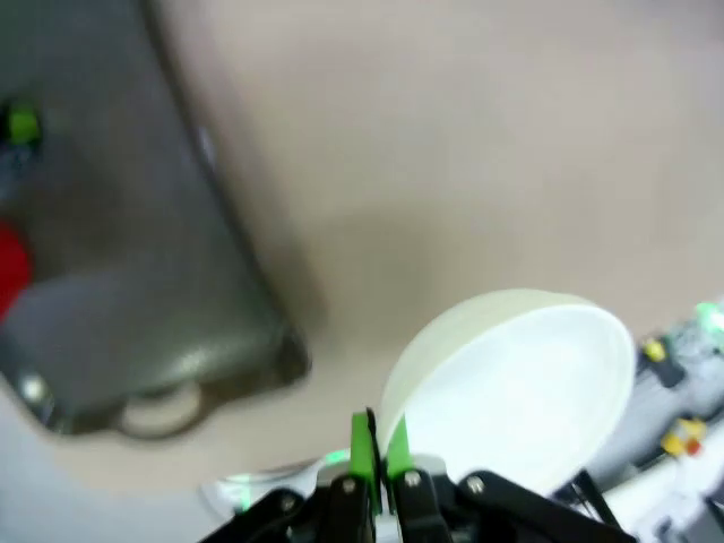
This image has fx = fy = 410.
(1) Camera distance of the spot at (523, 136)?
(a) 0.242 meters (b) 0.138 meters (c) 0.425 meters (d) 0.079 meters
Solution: a
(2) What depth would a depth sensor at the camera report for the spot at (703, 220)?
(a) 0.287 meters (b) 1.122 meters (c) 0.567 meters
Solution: a
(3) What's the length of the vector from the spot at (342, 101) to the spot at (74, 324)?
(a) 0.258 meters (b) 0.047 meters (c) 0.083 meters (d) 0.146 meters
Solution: a
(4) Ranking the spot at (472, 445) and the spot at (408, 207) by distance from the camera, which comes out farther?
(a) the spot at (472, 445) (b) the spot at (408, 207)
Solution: b
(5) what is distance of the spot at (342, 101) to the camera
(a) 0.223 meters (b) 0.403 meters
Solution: a
